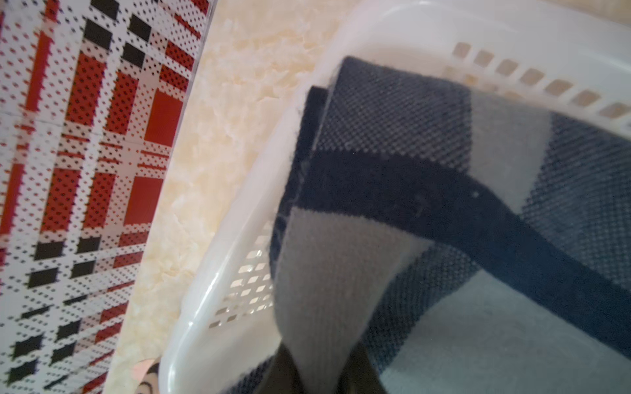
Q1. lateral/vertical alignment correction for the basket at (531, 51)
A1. 8.4 cm to the right; 9.6 cm up

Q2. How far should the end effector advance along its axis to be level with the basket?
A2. 3.9 cm

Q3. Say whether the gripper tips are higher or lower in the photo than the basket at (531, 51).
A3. lower

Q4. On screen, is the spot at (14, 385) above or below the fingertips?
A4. below

